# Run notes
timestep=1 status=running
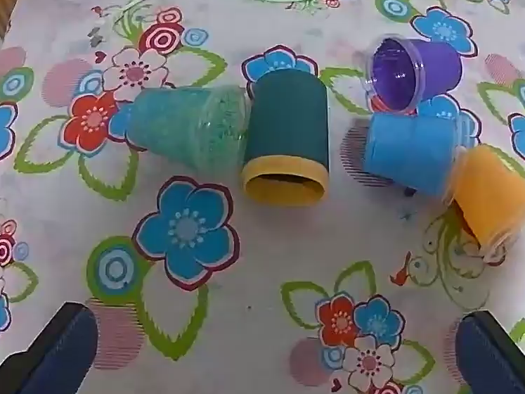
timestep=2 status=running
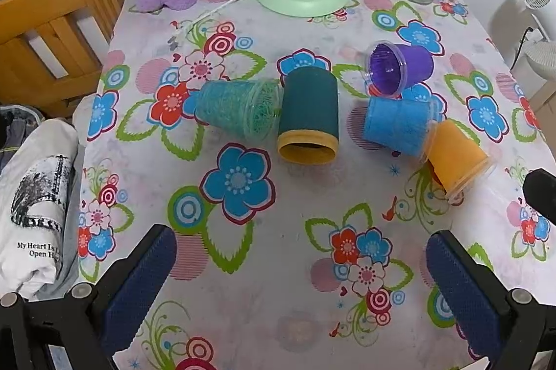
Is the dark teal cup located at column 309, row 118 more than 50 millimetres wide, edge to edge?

yes

